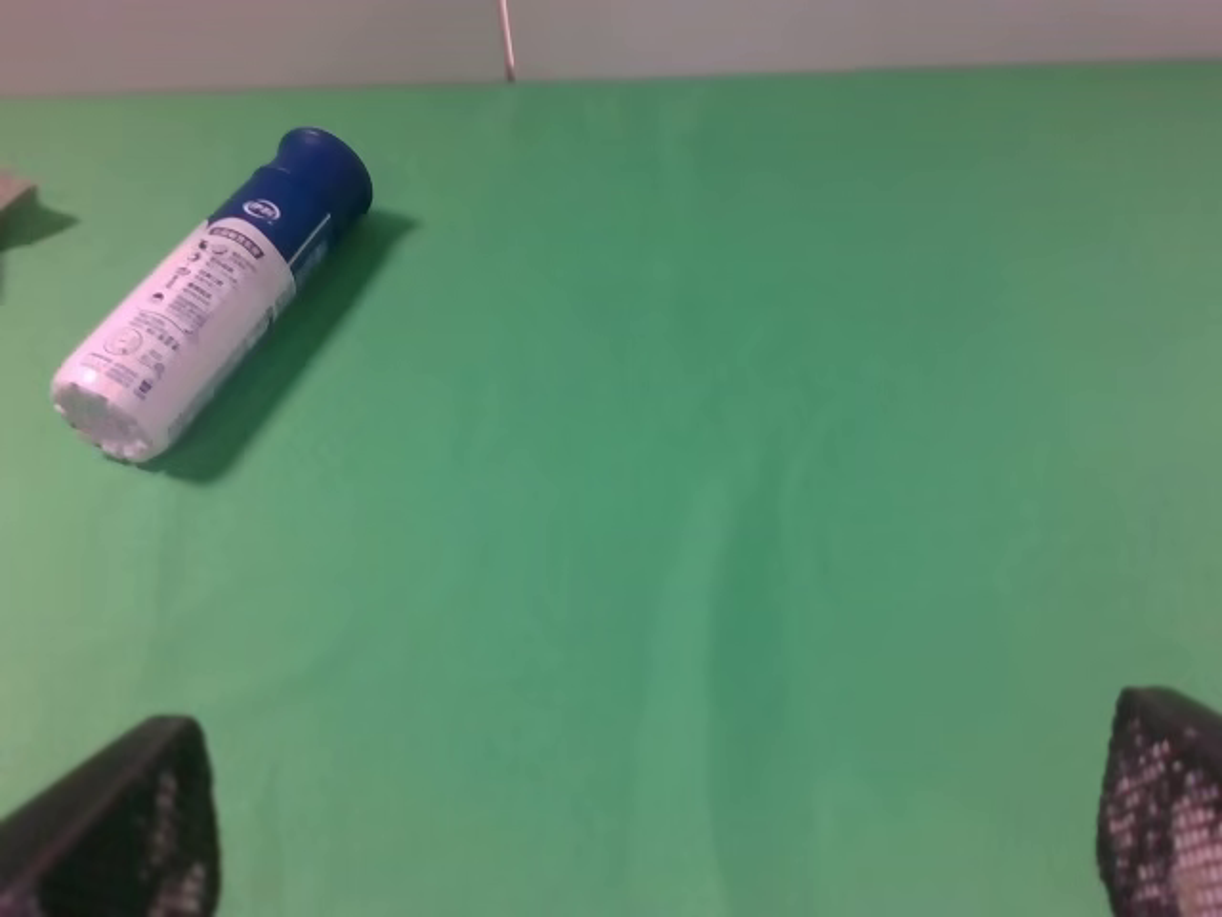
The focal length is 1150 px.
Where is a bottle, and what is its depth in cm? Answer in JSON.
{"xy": [163, 352], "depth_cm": 44.4}
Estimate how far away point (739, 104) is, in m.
0.625
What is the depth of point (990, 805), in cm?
35.8
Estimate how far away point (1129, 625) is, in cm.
39.8
